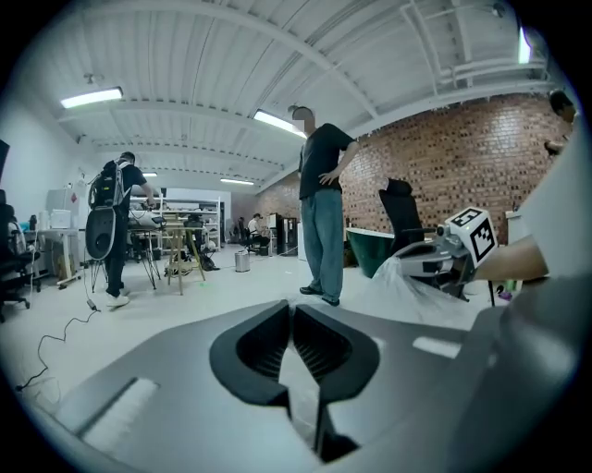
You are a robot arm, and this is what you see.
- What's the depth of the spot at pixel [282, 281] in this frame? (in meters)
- ~1.745 m
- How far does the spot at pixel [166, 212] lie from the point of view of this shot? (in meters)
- ~3.467 m
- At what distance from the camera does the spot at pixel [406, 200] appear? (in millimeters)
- ~1098 mm
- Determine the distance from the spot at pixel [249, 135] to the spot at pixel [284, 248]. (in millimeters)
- ~2941 mm
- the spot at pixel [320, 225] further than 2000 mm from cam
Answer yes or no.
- no
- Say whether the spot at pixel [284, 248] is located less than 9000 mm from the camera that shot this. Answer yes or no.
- yes
